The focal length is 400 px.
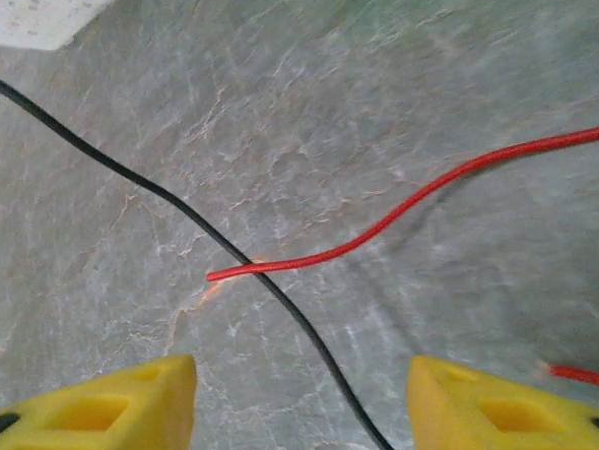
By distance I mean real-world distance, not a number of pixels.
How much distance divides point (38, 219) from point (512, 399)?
415 millimetres

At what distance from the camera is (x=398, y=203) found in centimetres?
14.7

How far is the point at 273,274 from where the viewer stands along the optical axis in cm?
18.3

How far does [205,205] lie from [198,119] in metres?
0.051

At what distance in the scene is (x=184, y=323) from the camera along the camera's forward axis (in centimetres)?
22.2

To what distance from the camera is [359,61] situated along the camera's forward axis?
162 millimetres

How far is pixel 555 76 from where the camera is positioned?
118 millimetres

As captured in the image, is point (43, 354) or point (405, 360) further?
point (43, 354)

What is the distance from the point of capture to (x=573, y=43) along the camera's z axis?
11.6 centimetres

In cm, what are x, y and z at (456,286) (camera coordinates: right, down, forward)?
(5.3, 2.1, 13.2)

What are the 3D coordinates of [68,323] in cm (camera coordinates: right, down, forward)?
(-18.4, 7.9, 31.5)

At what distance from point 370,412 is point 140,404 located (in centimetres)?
10.5

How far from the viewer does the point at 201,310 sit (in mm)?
214

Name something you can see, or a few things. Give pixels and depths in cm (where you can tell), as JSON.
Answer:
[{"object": "black cable", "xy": [181, 203]}, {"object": "red cable", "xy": [406, 205]}, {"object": "table", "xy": [379, 87], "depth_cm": 15.6}]

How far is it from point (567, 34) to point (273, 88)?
0.119 m

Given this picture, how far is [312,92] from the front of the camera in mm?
177

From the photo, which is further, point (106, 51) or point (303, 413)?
point (106, 51)

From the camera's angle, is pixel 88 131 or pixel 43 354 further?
pixel 43 354
